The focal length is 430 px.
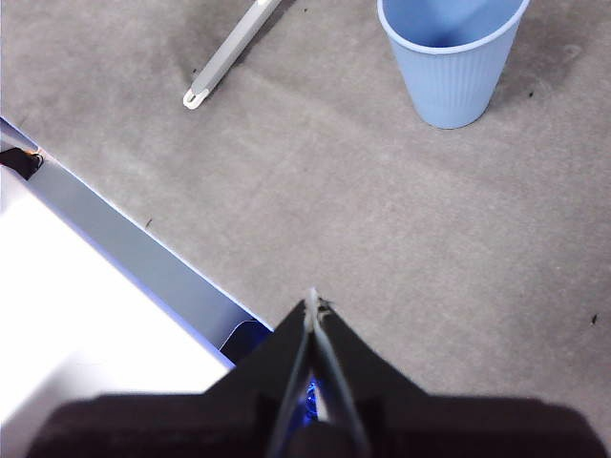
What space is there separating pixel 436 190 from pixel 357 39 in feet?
0.520

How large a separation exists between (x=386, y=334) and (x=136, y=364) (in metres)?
0.202

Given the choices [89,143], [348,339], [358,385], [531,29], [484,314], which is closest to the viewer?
[358,385]

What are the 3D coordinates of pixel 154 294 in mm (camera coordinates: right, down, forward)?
(-139, 58, 377)

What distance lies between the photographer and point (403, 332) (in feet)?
0.982

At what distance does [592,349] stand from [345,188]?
0.645ft

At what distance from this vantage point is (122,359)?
354 mm

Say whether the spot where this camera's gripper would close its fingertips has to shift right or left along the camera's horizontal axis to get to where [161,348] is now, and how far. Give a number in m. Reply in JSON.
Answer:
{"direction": "left", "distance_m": 0.121}

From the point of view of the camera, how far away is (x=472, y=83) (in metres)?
0.268

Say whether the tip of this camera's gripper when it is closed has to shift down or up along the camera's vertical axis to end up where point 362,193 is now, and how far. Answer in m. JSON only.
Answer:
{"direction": "up", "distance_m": 0.053}

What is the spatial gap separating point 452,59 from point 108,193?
1.056 ft

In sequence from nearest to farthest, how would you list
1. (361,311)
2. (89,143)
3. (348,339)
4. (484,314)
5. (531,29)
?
1. (348,339)
2. (484,314)
3. (361,311)
4. (531,29)
5. (89,143)

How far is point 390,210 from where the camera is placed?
1.073 ft

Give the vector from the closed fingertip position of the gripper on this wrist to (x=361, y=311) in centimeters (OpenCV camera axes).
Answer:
(3.5, 3.5, 17.7)

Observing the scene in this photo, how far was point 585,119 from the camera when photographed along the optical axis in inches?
12.03

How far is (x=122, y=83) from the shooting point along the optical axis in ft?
1.453

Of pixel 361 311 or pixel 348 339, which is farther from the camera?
pixel 361 311

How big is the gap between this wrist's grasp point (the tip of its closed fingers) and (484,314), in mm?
195

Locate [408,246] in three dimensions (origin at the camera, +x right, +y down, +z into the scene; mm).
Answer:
(70, 14, 315)

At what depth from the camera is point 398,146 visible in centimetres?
34.0

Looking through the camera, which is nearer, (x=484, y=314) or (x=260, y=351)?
(x=260, y=351)

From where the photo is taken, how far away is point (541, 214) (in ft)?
0.971

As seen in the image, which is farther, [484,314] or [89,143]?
[89,143]

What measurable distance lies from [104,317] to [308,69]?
280mm

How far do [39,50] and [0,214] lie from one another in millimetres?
200

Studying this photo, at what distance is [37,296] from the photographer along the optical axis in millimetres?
395

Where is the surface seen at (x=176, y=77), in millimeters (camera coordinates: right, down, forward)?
(-135, -148, 425)
